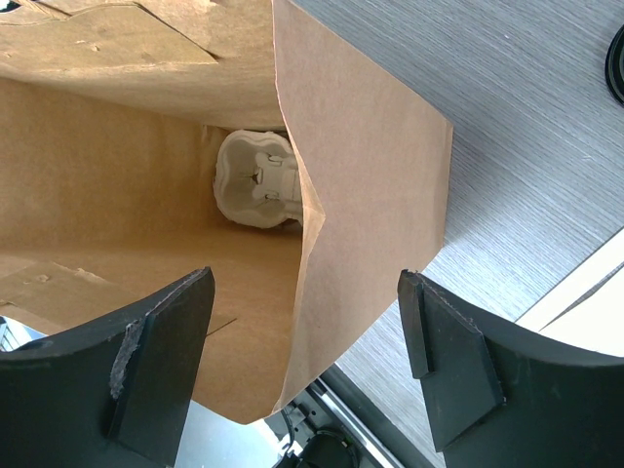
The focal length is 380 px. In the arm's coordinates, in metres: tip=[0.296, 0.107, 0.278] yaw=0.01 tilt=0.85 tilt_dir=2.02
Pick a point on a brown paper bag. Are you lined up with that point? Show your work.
Brown paper bag: pixel (118, 195)
Where the gripper would land if lowered vertically: (425, 221)
Gap right in the image ≈ -0.256 m
Gap up in the image ≈ 0.026 m
Image right, in the arm's axes = (cos(yaw), sin(yaw)) = (cos(0.01), sin(0.01)) = (1.000, 0.010)
Image up, in the arm's axes = (-sin(yaw), cos(yaw)) = (-0.010, 1.000)
Move = gap right × image right + gap up × image up = -0.256 × (1.000, 0.010) + 0.026 × (-0.010, 1.000) = (-0.256, 0.023) m
New position = tip + move = (0.296, 0.107) + (-0.256, 0.023) = (0.040, 0.130) m
Length of the move = √((-0.256)² + 0.023²) = 0.257 m
Lined up (within 0.02 m)? 0.257 ≥ 0.02, so no
